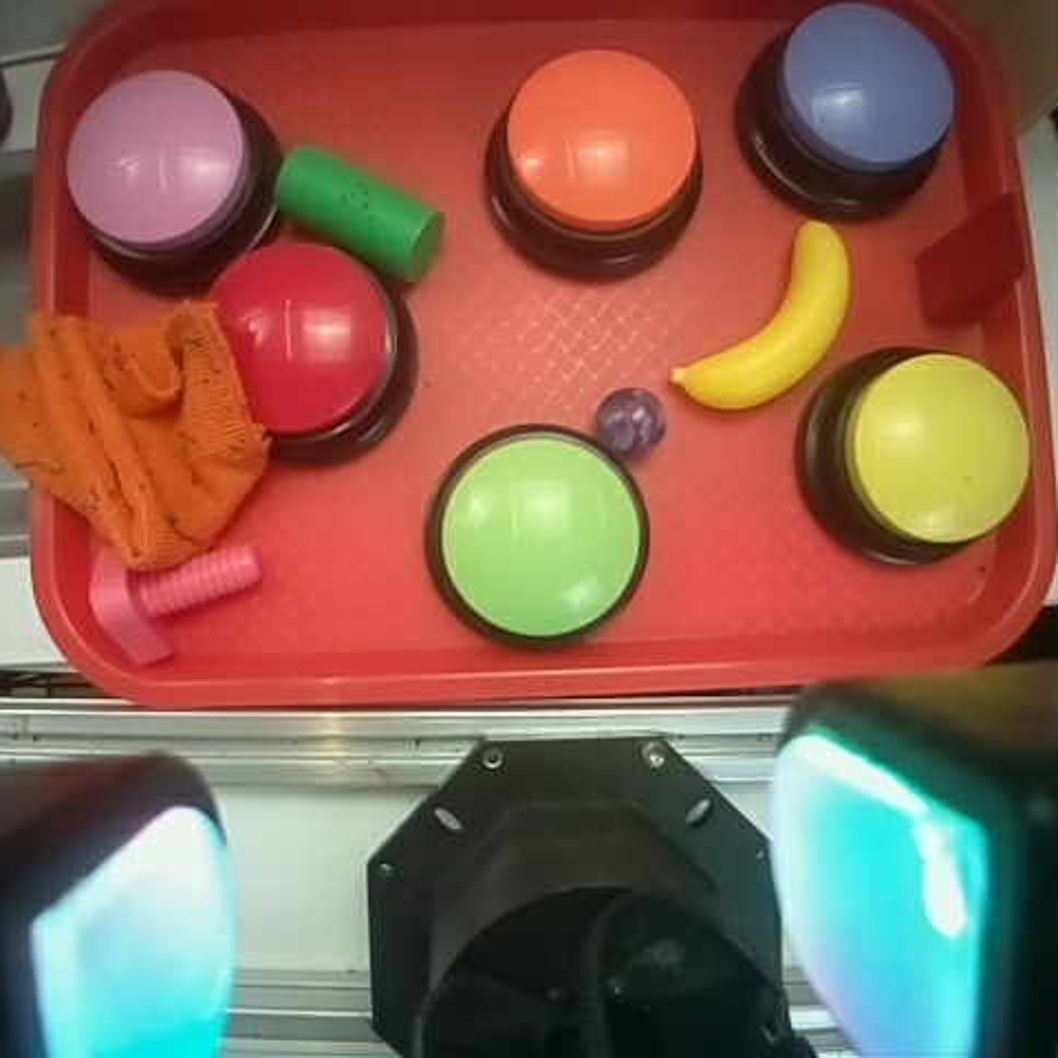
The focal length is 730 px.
Can I get the width of the small purple ball?
(a) 2.5 cm
(b) 4.2 cm
a
Is the green button at column 538, row 536's width under 10 cm?
(a) No
(b) Yes
b
Width across the red button at column 307, row 336, please.
(a) 3.1 cm
(b) 10.5 cm
(c) 5.7 cm
(d) 1.7 cm
c
5.4 cm: is the orange button at column 600, row 148 wider than that?
(a) No
(b) Yes
b
What depth would a depth sensor at the camera report for the tray?
(a) 51.1 cm
(b) 27.4 cm
(c) 95.1 cm
b
